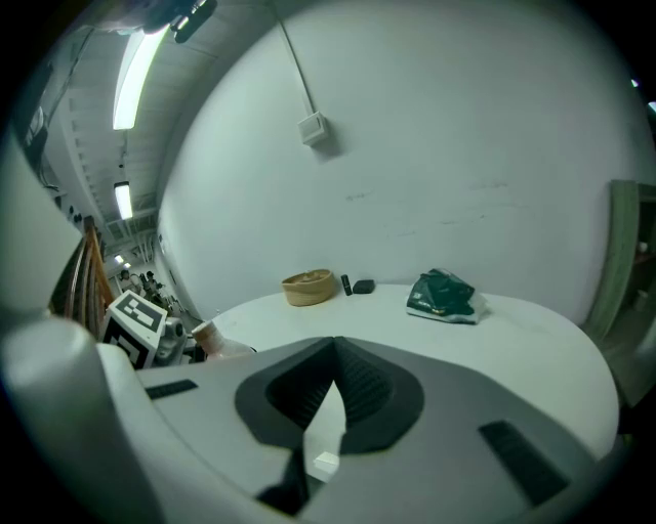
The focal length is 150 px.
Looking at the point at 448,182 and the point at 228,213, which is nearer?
the point at 448,182

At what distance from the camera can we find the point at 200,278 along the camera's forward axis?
1.438 metres

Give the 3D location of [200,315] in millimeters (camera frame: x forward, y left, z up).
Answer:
(2152, 2272, -968)

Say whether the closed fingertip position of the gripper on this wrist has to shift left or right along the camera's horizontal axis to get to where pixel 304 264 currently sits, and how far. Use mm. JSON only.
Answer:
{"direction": "left", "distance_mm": 105}

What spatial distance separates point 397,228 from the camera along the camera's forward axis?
463mm

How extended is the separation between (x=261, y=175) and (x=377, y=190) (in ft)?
1.681

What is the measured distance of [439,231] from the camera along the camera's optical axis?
40.8cm

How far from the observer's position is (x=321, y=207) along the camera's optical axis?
55.0 centimetres

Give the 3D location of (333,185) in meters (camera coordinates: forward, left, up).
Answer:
(0.502, -0.011, 0.258)

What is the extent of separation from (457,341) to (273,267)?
0.781 meters

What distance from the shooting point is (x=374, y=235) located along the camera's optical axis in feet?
1.650

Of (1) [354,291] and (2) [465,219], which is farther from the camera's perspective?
(1) [354,291]

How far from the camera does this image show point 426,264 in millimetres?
456

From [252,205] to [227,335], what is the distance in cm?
59.2

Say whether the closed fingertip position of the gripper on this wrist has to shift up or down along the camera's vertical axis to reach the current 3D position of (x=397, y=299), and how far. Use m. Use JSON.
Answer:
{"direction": "down", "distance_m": 0.064}

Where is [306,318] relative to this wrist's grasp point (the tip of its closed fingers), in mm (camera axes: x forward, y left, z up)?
(366, 67, -133)

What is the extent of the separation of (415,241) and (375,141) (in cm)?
33.4

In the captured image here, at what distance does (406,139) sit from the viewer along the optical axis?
35.6 centimetres

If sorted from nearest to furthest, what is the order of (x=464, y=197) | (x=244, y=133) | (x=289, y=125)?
(x=464, y=197), (x=289, y=125), (x=244, y=133)

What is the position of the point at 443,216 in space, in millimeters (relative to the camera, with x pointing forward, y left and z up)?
(389, -333, 130)

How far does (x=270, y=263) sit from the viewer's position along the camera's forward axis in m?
0.775

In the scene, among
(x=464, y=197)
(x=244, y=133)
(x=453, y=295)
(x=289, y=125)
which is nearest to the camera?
(x=453, y=295)

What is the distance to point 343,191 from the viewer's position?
0.495m

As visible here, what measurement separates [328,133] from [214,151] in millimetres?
796

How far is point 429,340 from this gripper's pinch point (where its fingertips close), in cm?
28.3

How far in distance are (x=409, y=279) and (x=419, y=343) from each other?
0.270 meters

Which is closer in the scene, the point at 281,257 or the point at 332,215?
the point at 332,215
